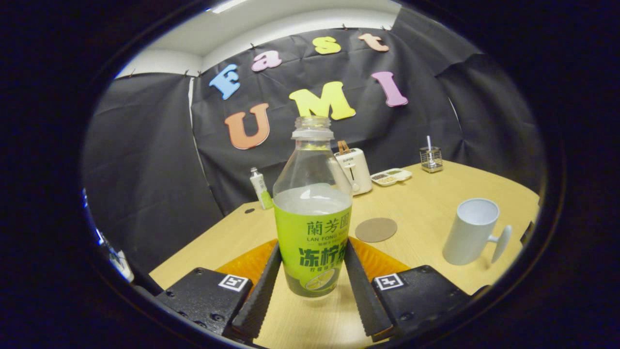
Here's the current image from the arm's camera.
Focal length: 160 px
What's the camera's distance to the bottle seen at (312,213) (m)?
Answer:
0.09 metres
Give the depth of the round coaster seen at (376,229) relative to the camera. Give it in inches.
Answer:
12 inches
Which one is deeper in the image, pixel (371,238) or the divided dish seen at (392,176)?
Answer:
the divided dish seen at (392,176)
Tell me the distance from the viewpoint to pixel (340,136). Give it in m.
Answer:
0.80 metres
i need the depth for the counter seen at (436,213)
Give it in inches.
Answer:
10 inches
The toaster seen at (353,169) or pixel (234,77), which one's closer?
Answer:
the toaster seen at (353,169)
